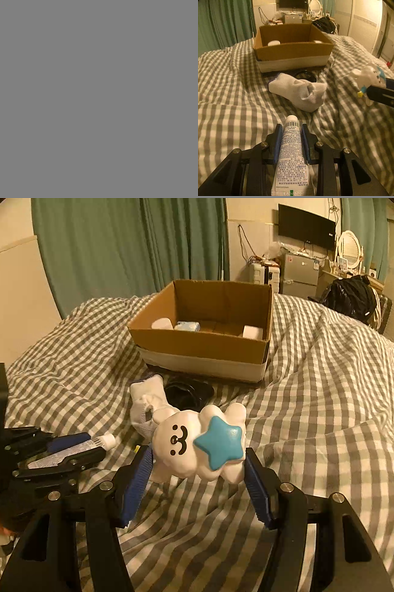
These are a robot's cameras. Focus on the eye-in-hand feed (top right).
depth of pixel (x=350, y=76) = 20.0 centimeters.
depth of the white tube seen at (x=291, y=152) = 7.7 centimeters.
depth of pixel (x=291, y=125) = 11.7 centimeters.
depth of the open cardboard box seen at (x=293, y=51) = 21.3 centimeters.
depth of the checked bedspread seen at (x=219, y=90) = 15.9 centimeters.
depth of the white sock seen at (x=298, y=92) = 16.2 centimeters.
